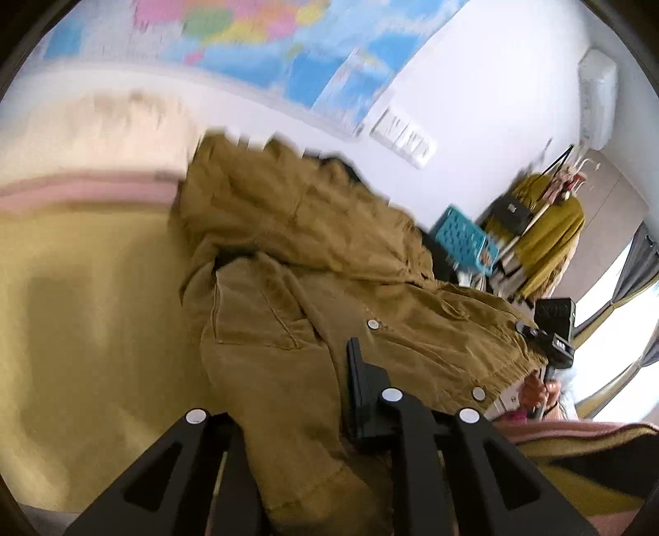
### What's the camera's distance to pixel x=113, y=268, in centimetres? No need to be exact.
17 cm.

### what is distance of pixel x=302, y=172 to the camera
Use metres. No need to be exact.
0.37 m, roughly.

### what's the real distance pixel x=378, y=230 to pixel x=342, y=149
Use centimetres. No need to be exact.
They're about 30 cm apart.

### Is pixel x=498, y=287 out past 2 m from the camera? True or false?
false

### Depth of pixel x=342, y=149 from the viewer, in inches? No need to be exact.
Approximately 23 in.

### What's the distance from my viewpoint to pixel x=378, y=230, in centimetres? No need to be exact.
That's 43 cm.

